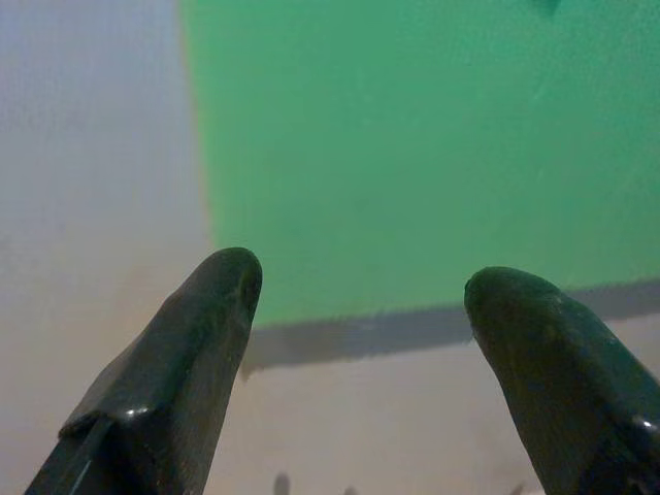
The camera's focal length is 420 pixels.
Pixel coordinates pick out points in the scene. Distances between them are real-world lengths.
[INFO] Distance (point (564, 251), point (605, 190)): 4.3 centimeters
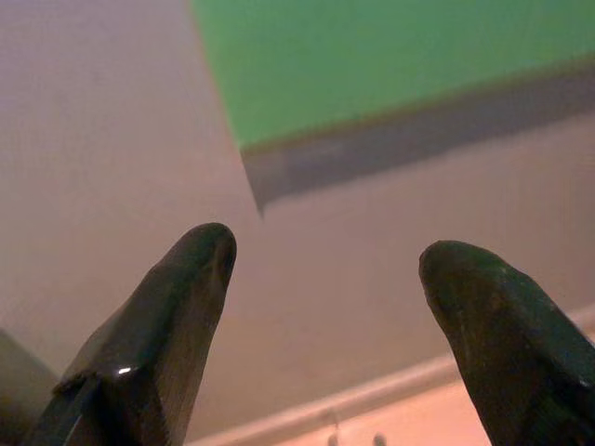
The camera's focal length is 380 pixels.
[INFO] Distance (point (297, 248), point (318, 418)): 48.0 centimeters
